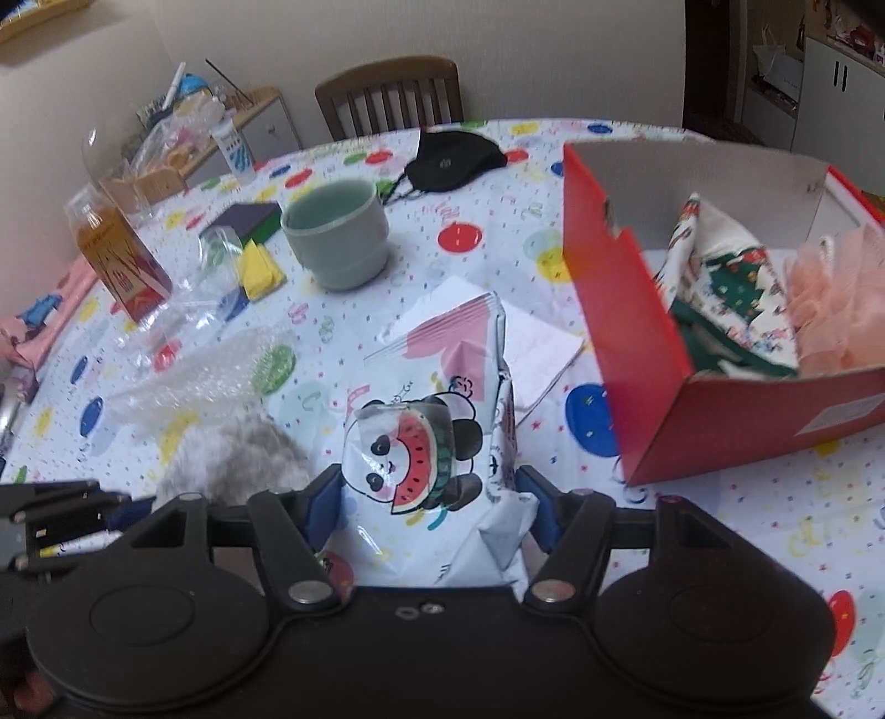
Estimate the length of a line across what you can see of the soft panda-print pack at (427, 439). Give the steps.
True span ~ 5.6 cm
Endpoints: (346, 435), (515, 444)
Apparent span = sqrt((515 - 346)**2 + (444 - 435)**2) = 169 px
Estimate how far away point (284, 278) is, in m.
0.380
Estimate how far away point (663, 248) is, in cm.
30.7
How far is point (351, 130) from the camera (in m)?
1.139
